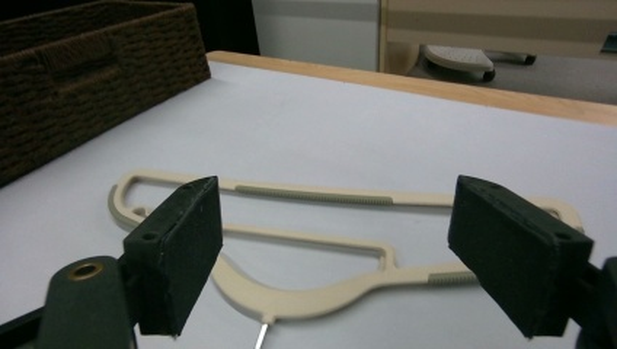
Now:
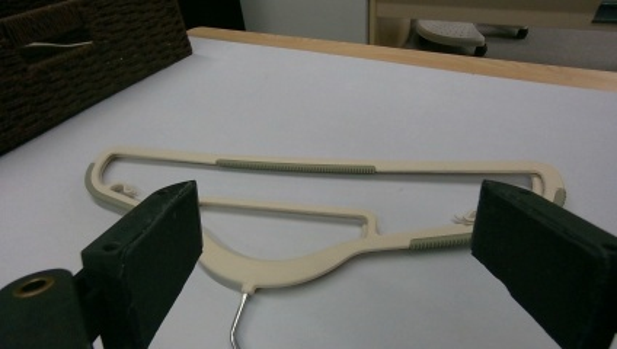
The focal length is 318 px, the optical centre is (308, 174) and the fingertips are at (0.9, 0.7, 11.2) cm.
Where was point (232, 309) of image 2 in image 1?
[252, 339]
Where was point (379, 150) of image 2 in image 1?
[394, 182]
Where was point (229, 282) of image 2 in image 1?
[249, 312]
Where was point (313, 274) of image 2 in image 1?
[332, 306]
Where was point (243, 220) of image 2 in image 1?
[262, 248]
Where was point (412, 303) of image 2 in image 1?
[432, 339]
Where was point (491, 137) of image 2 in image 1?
[506, 171]
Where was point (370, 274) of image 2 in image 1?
[389, 308]
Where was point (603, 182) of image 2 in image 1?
out of view
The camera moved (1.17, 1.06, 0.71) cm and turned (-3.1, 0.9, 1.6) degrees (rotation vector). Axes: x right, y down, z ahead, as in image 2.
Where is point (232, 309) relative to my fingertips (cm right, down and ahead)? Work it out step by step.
In image 1: (252, 339)
Lens distortion: small
With the camera's turn undone = (252, 339) rotated by (3.1, -0.9, -1.6) degrees = (253, 320)
Shift in x = 253 - 232 = 21 px
Pixels from centre = 253 - 308 = -55 px
Depth = (focal length * move right - pixels from centre * move ahead) / shift = (318 * 1.17 - (-55) * 0.71) / 21 = (372.06 - (-39.05)) / 21 = 411.11 / 21 = 19.6 cm
Right of the camera = (x - centre x) * depth / focal length = (232 - 308) * 19.6 / 318 = -4.7 cm
Down from the camera = (y - centre y) * depth / focal length = (309 - 174) * 19.6 / 318 = 8.3 cm
From the fingertips = (right, down, depth) - fingertips = (-4.7, 8.3, 19.6) - (0.9, 0.7, 11.2) = (-5.6, 7.6, 8.4) cm
Would closing now pinch that exact spot? no
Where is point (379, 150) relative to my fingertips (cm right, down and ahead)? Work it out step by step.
In image 1: (394, 182)
Lens distortion: small
With the camera's turn undone = (394, 182) rotated by (3.1, -0.9, -1.6) degrees = (389, 162)
Shift in y = 162 - 150 = 12 px
Pixels from centre = 162 - 174 = -12 px
Depth = (focal length * move down - pixels from centre * move ahead) / shift = (318 * 1.06 - (-12) * 0.71) / 12 = (337.08 - (-8.52)) / 12 = 345.6 / 12 = 28.8 cm
Right of the camera = (x - centre x) * depth / focal length = (379 - 308) * 28.8 / 318 = 6.4 cm
Down from the camera = (y - centre y) * depth / focal length = (150 - 174) * 28.8 / 318 = -2.2 cm
From the fingertips = (right, down, depth) - fingertips = (6.4, -2.2, 28.8) - (0.9, 0.7, 11.2) = (5.5, -2.9, 17.6) cm
Would closing now pinch that exact spot? no
